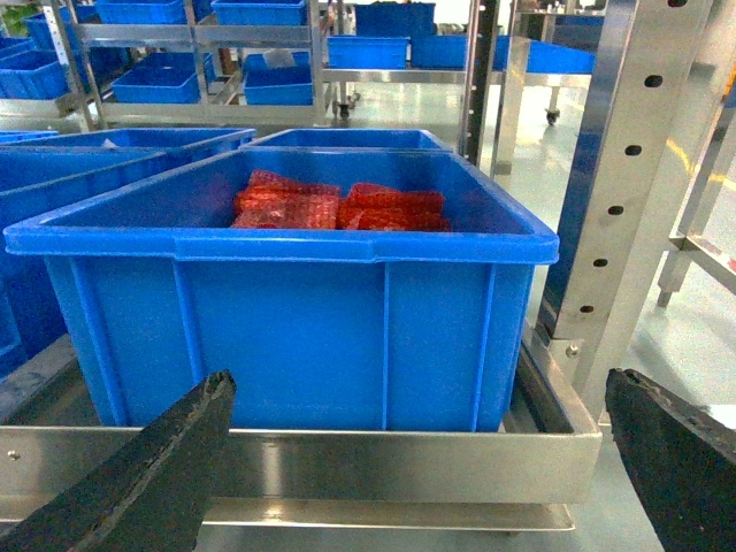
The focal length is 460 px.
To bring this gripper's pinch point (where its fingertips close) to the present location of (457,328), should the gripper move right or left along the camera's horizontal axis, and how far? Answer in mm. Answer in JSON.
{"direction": "right", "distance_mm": 44}

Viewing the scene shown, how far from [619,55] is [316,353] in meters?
0.308

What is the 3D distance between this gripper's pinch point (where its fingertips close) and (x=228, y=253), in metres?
0.203

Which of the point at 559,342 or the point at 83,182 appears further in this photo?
the point at 83,182

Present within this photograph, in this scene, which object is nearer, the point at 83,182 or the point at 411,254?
the point at 411,254

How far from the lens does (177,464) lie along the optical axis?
0.248 feet

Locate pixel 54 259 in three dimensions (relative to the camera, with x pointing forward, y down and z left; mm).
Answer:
(290, -16, 205)

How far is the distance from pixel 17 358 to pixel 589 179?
1.711 ft

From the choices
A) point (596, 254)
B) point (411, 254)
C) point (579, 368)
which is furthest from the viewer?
point (579, 368)

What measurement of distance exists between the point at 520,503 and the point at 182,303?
30.9cm

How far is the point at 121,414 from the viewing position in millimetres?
340

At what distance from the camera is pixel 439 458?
338 mm

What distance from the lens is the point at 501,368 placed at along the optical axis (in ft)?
1.066

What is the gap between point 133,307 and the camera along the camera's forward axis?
0.304 metres

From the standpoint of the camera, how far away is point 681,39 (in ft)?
1.051

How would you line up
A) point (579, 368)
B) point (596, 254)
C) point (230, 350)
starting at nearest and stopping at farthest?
point (230, 350) → point (596, 254) → point (579, 368)

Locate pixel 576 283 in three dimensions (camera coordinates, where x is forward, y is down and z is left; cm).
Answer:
(41.4, -0.2, -17.9)

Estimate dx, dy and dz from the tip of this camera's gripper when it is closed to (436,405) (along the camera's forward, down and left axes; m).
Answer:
(0.234, 0.065, -0.034)

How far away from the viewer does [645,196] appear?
14.67 inches

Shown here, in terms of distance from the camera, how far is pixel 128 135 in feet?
3.741

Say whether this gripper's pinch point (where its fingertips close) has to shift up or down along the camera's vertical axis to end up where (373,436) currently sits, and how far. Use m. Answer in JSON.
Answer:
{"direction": "down", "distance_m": 0.086}

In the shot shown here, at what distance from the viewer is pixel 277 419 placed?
13.45 inches

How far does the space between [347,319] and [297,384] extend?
0.217ft

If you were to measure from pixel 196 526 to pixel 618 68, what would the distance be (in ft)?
1.266

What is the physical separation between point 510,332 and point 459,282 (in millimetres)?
54

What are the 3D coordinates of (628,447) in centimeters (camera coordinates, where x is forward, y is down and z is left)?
(9.2, 3.3, -5.0)

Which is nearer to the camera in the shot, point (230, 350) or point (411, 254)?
point (411, 254)
